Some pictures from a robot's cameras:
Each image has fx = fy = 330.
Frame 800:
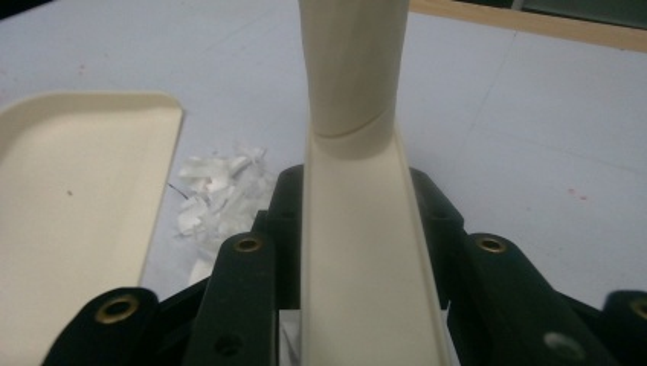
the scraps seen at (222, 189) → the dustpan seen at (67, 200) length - 9.1 cm
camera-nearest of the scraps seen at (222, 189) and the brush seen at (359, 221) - the brush
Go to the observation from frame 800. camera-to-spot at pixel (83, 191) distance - 19.6 cm
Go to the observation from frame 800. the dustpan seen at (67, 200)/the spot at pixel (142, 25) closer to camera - the dustpan seen at (67, 200)
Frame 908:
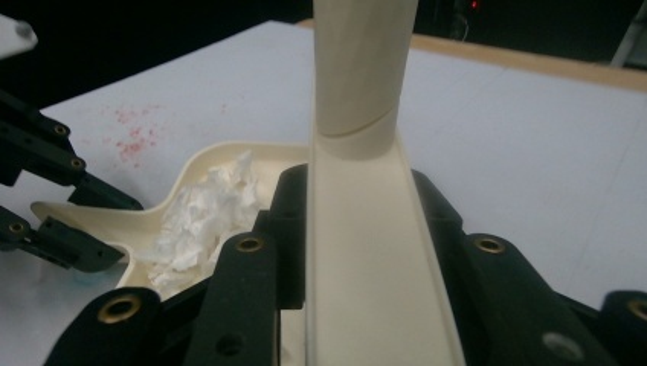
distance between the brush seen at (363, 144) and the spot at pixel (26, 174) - 32.8 cm
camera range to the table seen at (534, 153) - 24.3 cm
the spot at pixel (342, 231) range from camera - 7.9 cm
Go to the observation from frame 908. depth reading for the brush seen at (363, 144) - 9.6 cm
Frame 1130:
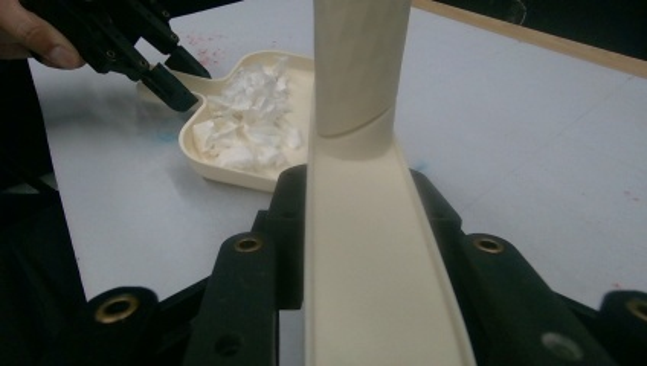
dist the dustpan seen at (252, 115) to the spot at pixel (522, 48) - 34.0 cm
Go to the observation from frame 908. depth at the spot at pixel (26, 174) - 28.5 cm
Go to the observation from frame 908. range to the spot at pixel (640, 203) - 20.0 cm
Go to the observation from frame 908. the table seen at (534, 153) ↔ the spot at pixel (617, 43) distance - 146.8 cm
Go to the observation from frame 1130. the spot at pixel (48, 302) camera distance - 23.4 cm
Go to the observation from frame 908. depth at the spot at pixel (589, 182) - 21.7 cm
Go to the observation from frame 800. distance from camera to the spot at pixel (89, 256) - 16.6 cm
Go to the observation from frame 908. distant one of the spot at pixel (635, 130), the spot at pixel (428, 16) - the spot at pixel (428, 16)
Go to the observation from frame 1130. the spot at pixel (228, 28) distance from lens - 46.3 cm
